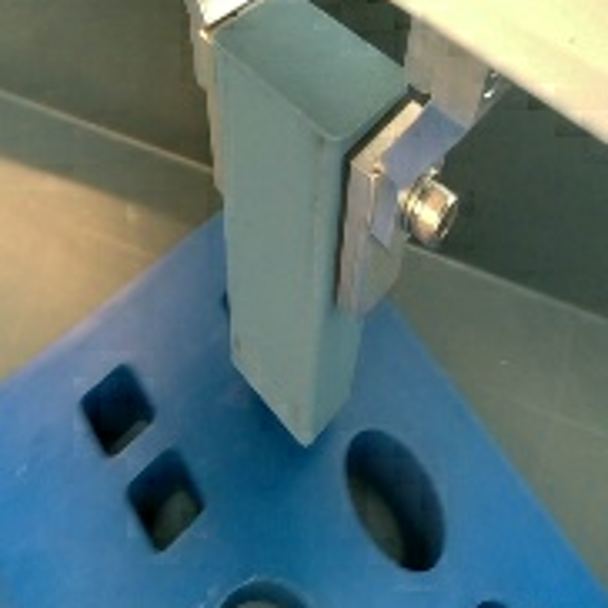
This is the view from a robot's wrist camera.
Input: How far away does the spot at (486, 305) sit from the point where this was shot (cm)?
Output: 30.0
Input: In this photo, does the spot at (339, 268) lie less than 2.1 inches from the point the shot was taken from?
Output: no
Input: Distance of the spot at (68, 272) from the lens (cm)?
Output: 27.1
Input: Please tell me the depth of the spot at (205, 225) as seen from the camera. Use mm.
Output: 234
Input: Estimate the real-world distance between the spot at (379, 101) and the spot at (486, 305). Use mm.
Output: 209
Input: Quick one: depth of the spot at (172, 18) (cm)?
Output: 26.7
